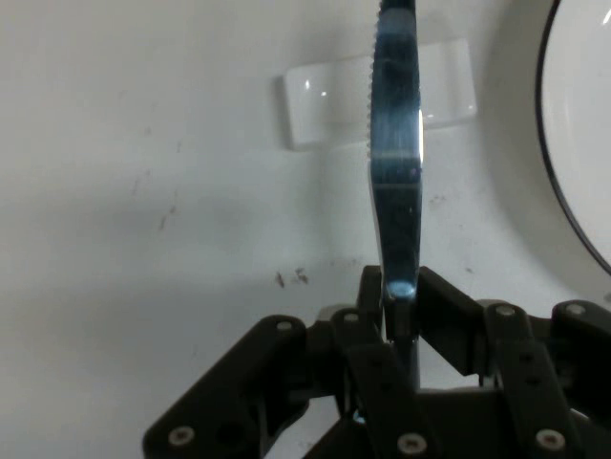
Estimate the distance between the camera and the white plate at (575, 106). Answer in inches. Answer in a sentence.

I'd say 8.6 inches.

